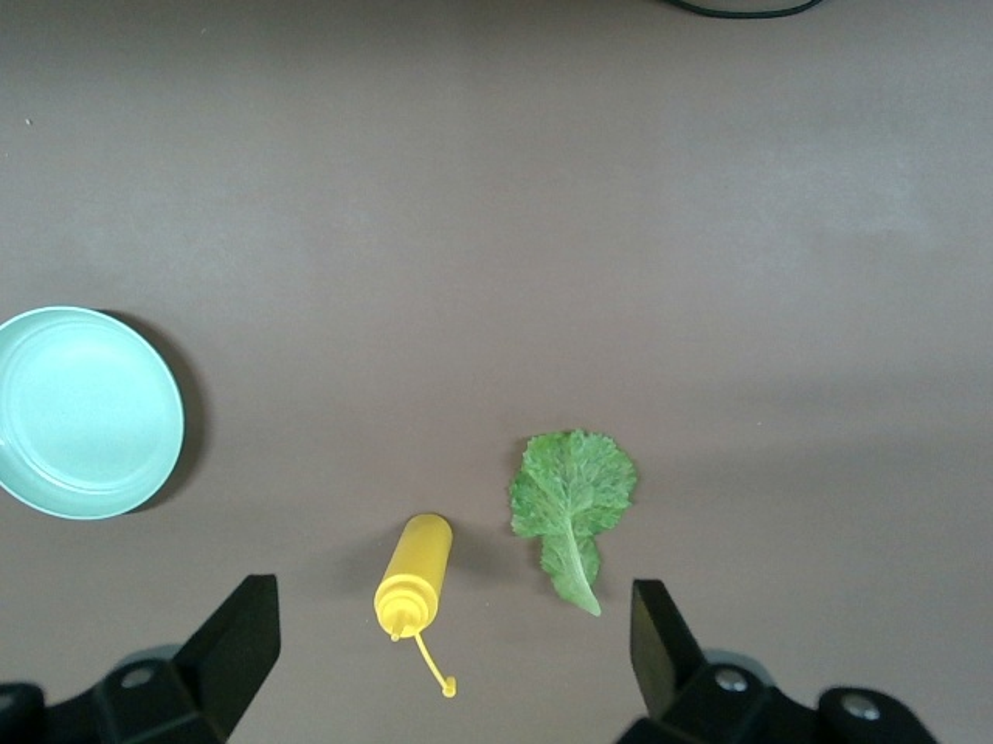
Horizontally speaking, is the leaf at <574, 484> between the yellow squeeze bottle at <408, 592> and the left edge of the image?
no
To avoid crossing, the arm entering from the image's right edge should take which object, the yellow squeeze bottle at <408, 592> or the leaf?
the leaf
